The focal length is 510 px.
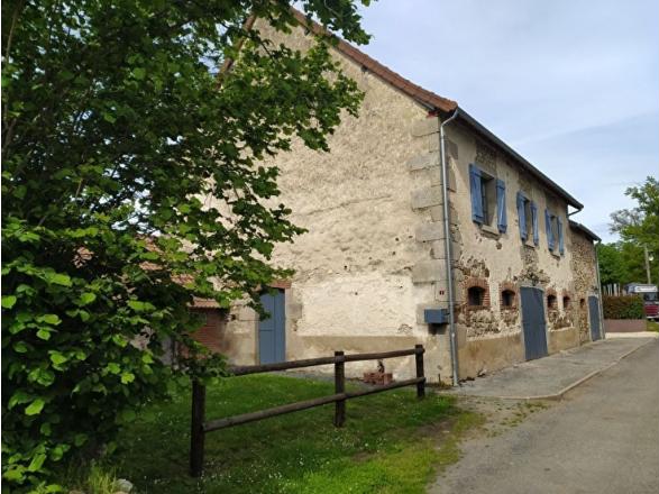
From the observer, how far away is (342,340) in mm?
10968

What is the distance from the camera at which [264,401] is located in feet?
24.8

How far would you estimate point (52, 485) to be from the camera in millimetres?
2777

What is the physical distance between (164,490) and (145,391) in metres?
1.47

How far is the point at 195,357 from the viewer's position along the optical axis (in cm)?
367

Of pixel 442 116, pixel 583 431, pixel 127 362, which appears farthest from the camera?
pixel 442 116

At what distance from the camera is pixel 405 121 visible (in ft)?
35.0

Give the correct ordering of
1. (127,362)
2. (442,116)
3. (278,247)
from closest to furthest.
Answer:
(127,362)
(442,116)
(278,247)

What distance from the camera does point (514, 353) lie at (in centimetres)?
1232

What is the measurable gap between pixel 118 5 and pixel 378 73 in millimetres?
8581

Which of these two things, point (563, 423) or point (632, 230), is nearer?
point (563, 423)

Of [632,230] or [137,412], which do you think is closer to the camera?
[137,412]

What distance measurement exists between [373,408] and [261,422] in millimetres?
1905

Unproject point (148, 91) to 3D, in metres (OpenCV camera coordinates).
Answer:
(-1.24, -1.07, 3.49)

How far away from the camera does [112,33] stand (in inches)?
124

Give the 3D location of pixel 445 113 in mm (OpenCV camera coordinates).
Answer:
(2334, -2685, 10224)

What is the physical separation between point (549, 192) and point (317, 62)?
13815 millimetres

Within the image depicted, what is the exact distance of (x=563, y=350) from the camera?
15749 millimetres

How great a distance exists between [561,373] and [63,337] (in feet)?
34.9

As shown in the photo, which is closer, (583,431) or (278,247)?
(583,431)

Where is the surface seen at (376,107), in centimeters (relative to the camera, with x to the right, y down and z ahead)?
(103, -305, 1106)

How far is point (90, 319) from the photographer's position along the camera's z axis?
3.00 meters

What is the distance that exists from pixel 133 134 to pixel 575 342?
57.0ft
